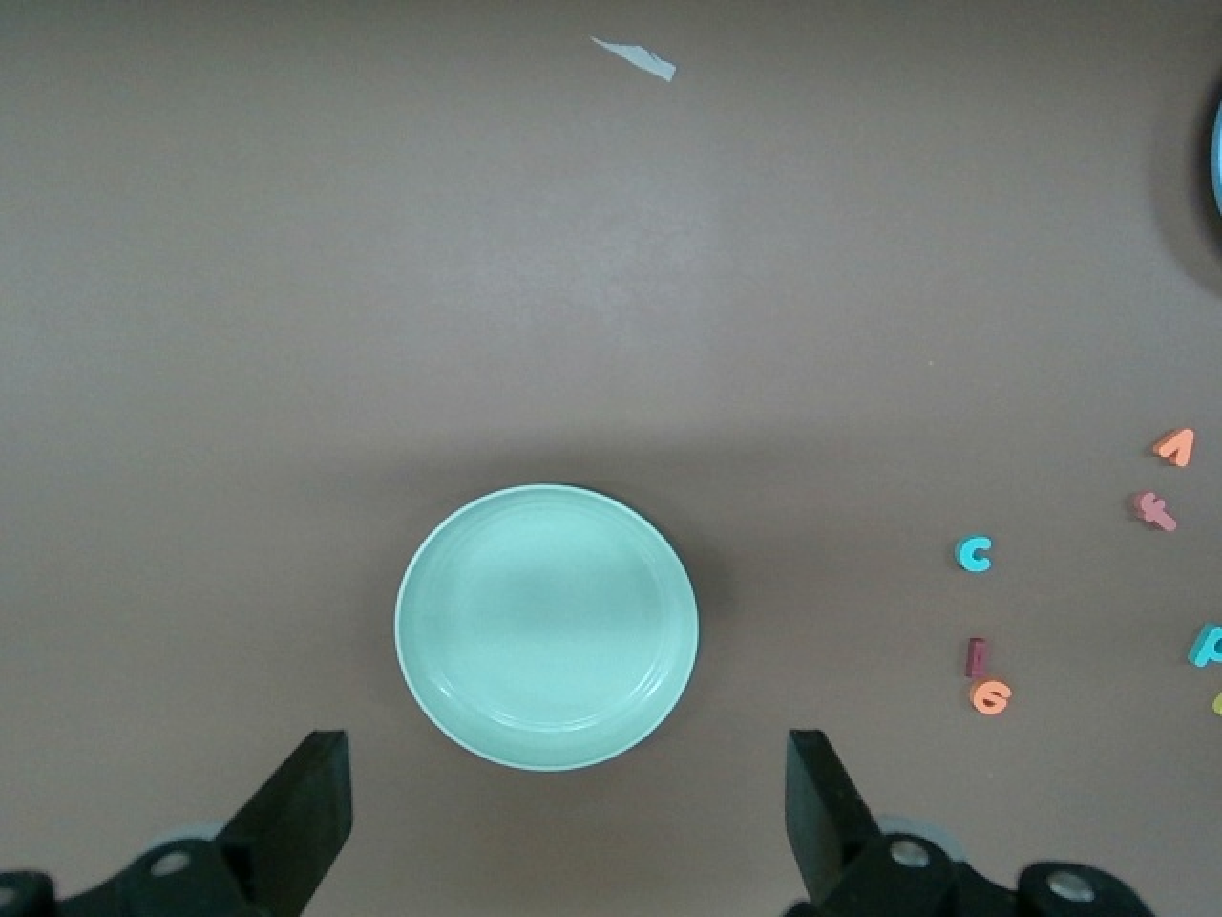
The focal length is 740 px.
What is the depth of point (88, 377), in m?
0.47
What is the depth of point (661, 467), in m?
0.49
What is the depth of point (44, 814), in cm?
52.2
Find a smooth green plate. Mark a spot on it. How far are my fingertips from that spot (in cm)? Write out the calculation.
Where the fingertips would meet: pixel (570, 746), depth ≈ 16.4 cm
Smooth green plate: pixel (548, 631), depth ≈ 50.3 cm
Forward = object depth - fingertip depth = 50.3 - 16.4 = 33.9 cm
Right of the fingertips ≈ -3.6 cm
Down from the fingertips ≈ 4.9 cm
Straight-line distance = sqrt(forward^2 + right^2 + down^2) = sqrt(33.9^2 + (-3.6)^2 + 4.9^2) = 34.4 cm
